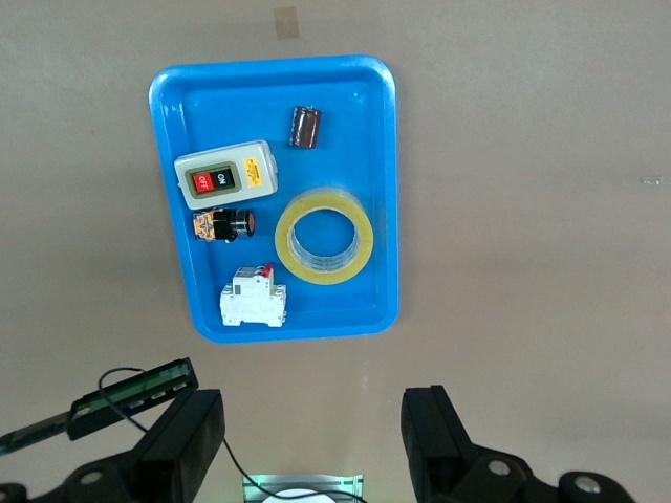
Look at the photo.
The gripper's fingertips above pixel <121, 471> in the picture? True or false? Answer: true
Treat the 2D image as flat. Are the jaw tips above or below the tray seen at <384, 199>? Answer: below
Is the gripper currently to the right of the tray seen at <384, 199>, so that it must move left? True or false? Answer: false
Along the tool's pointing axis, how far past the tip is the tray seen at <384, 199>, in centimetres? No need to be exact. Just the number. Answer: 32
